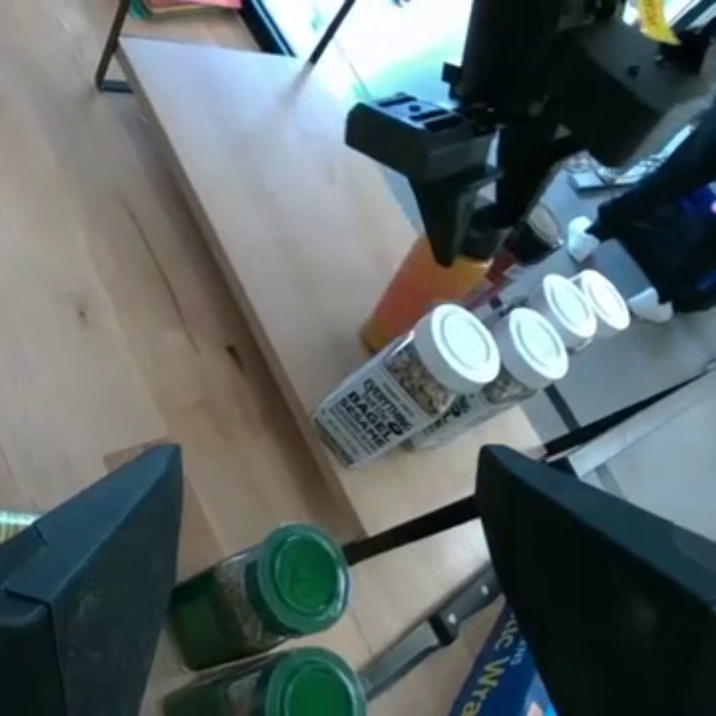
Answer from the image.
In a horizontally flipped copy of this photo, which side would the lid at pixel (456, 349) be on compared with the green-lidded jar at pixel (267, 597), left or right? left
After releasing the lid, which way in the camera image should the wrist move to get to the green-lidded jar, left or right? left
